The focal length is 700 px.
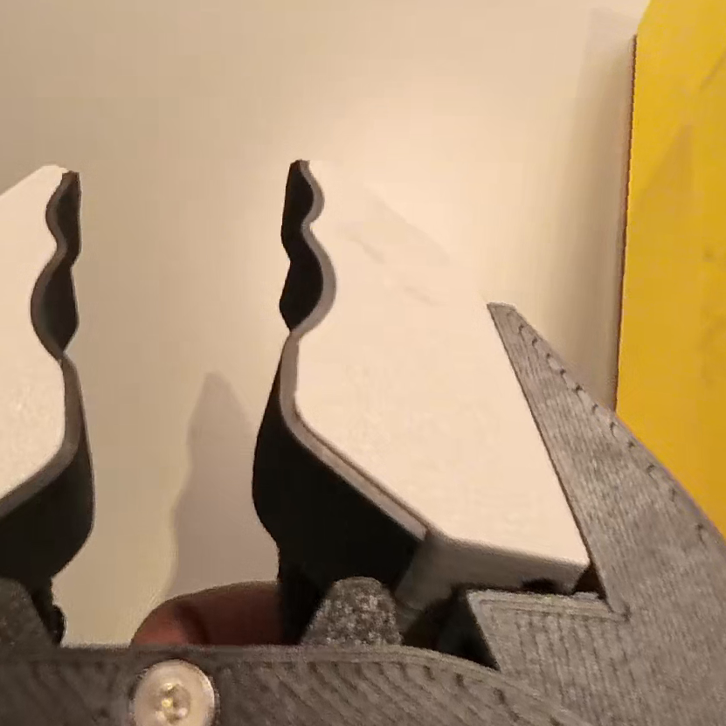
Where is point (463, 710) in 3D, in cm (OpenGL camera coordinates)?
(0.5, -2.3, -5.9)

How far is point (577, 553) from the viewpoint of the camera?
75 millimetres

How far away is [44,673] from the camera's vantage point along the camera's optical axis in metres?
0.053

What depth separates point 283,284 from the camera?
224mm

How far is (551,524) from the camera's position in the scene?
0.077 metres

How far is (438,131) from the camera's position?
28.0cm

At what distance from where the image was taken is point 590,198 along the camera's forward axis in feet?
0.914

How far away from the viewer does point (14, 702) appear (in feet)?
0.168

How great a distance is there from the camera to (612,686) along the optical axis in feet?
0.221

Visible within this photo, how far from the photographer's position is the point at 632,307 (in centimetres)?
23.7
